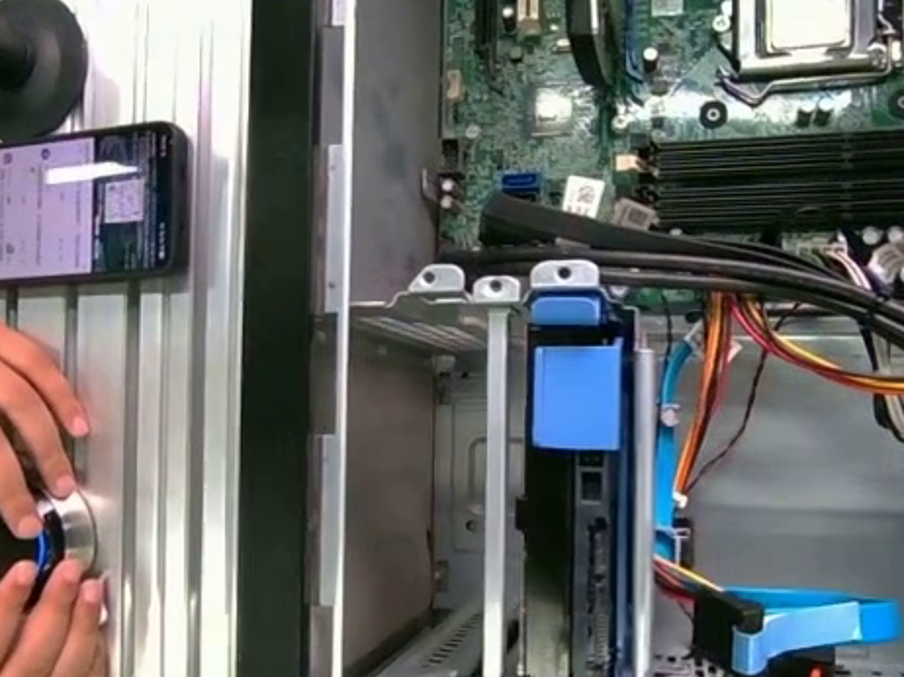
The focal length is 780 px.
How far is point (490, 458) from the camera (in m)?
0.205
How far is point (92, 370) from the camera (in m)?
0.418
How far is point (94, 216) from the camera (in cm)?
40.5
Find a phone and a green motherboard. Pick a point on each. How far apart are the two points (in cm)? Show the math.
Phone: pixel (81, 208), depth ≈ 40.7 cm
Green motherboard: pixel (523, 116), depth ≈ 34.9 cm
Difference across the image ≈ 23.4 cm
Depth difference = 40.7 - 34.9 = 5.8 cm
Total distance = √(difference across the image² + depth difference²) = √(23.4² + 5.8²) = 24.1 cm
